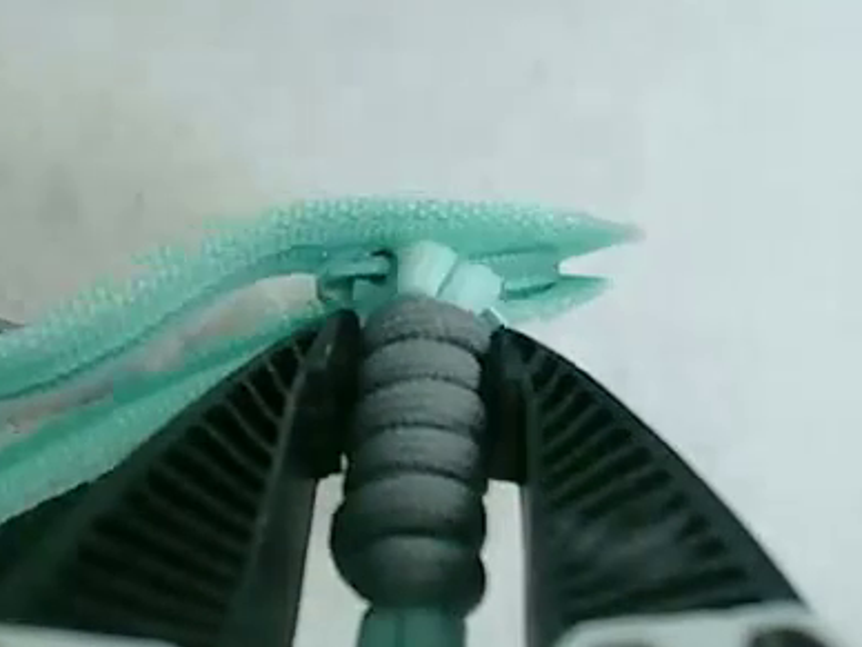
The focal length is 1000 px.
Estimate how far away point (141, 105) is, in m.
0.347
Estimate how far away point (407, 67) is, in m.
0.376
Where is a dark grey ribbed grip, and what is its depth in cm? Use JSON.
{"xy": [412, 525], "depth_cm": 11.6}
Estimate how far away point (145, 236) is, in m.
0.329
